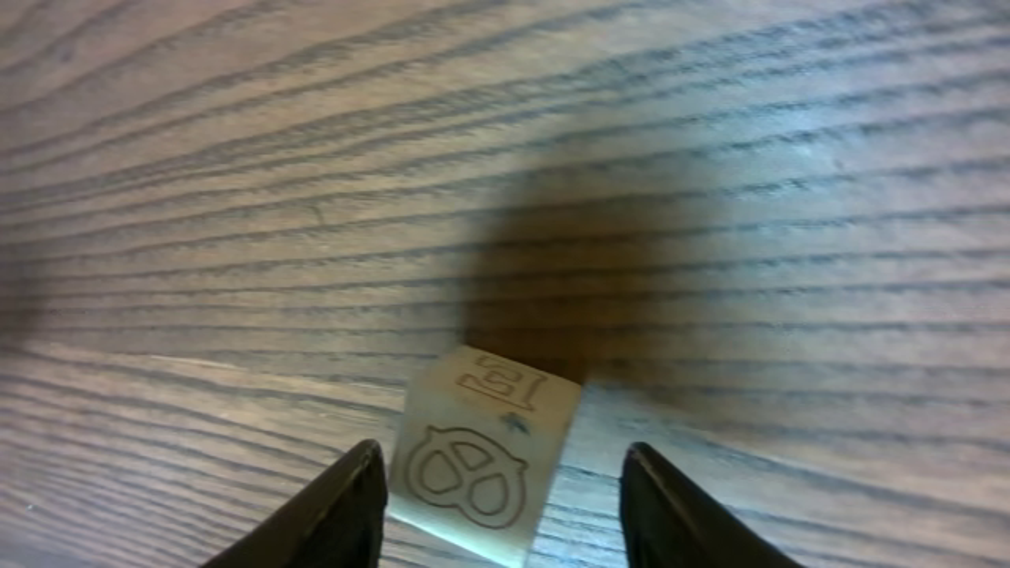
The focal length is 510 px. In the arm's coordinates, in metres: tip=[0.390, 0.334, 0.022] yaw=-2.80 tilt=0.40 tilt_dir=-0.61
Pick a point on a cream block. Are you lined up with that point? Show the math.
Cream block: pixel (480, 458)
Going straight down, the gripper lands at: (499, 469)
Offset right in the picture ≈ -0.003 m
Offset up in the picture ≈ 0.004 m
Picture right, in the arm's axes = (cos(yaw), sin(yaw)) = (cos(-2.80), sin(-2.80)) = (-0.942, -0.335)
Picture up, in the arm's axes = (-sin(yaw), cos(yaw)) = (0.335, -0.942)
Move = offset right * picture right + offset up * picture up = -0.003 * (-0.942, -0.335) + 0.004 * (0.335, -0.942) = (0.004, -0.003) m
New position = tip + move = (0.390, 0.334) + (0.004, -0.003) = (0.394, 0.331) m
Distance to move = sqrt(0.004^2 + (-0.003)^2) = 0.005 m
Lined up (within 0.02 m)? 0.005 < 0.02, so yes
